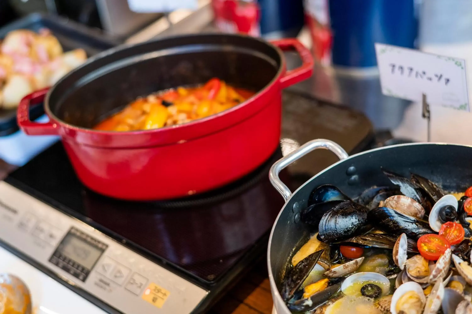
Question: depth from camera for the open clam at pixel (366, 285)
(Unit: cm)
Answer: That's 57.9 cm.

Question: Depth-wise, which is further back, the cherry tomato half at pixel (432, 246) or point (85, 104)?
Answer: I'd go with point (85, 104).

